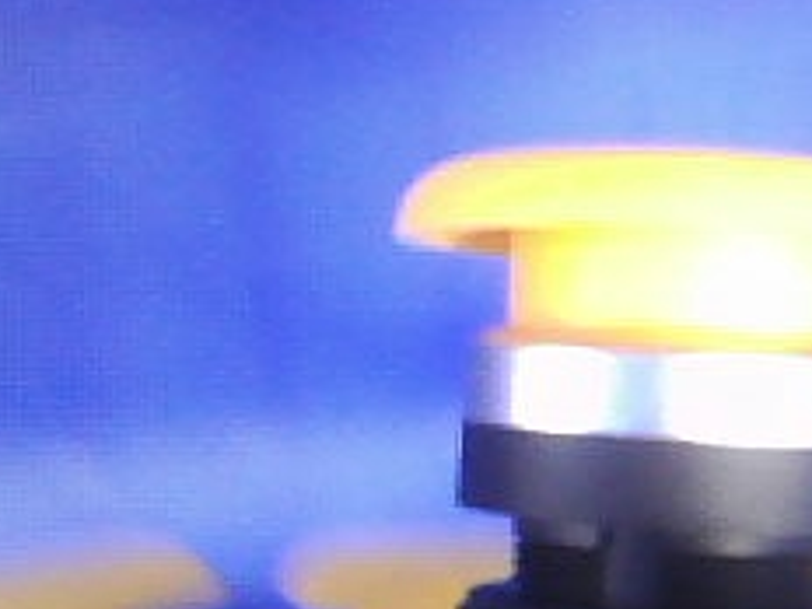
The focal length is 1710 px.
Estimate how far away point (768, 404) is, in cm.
10.6
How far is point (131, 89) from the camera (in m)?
0.207
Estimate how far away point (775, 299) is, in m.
0.110
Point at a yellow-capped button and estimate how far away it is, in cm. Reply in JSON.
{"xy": [673, 246], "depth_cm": 10.9}
